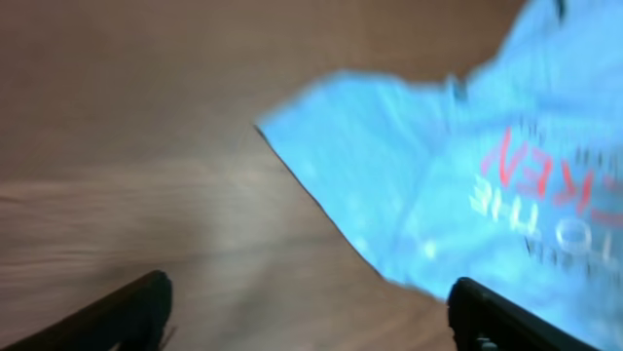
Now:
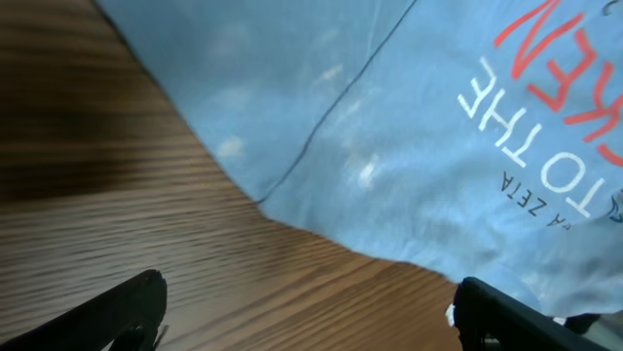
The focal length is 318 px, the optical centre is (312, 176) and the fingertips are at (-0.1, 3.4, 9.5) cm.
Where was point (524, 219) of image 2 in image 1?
[561, 271]
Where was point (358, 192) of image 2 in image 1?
[429, 261]
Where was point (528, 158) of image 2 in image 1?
[539, 226]
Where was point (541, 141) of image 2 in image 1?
[544, 214]
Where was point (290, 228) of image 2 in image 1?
[397, 287]
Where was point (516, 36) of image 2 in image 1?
[493, 161]
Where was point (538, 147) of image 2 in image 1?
[544, 218]
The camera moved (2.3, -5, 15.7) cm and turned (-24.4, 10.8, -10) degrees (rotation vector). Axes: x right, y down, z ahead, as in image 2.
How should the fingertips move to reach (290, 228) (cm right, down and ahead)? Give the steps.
Match in image 1: (397, 287)
Lens distortion: small
Corrected for the turn = (397, 287) rotated by (24.4, -10.8, 10) degrees = (324, 153)
Shift in y = 153 - 228 = -75 px
Pixels from centre = 153 - 176 = -23 px
Depth = (focal length × move down - pixels from centre × move ahead) / shift = (318 × (-5) - (-23) × 15.7) / (-75) = (-1590 - (-361.1)) / (-75) = -1228.9 / (-75) = 16.4 cm
Right of the camera = (x - centre x) × depth / focal length = (290 - 312) × 16.4 / 318 = -1.1 cm
Down from the camera = (y - centre y) × depth / focal length = (228 - 176) × 16.4 / 318 = 2.7 cm
From the fingertips = (right, down, depth) - fingertips = (-1.1, 2.7, 16.4) - (-0.1, 3.4, 9.5) = (-1.0, -0.7, 6.9) cm
Would the fingertips close on that exact spot? no
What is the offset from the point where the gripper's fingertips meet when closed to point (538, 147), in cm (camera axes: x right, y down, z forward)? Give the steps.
Match in image 1: (544, 218)
Lens distortion: small
Corrected for the turn = (544, 218) rotated by (24.4, -10.8, 10) degrees = (466, 115)
Shift in x = 466 - 538 = -72 px
Pixels from centre = 466 - 312 = 154 px
Depth = (focal length × move right - pixels from centre × move ahead) / shift = (318 × 2.3 - 154 × 15.7) / (-72) = (731.4 - 2417.8) / (-72) = -1686.4 / (-72) = 23.4 cm
Right of the camera ≈ 16.9 cm
Down from the camera ≈ -2.2 cm
From the fingertips = (right, down, depth) - fingertips = (16.9, -2.2, 23.4) - (-0.1, 3.4, 9.5) = (17.0, -5.6, 13.9) cm
Would the fingertips close on that exact spot? no
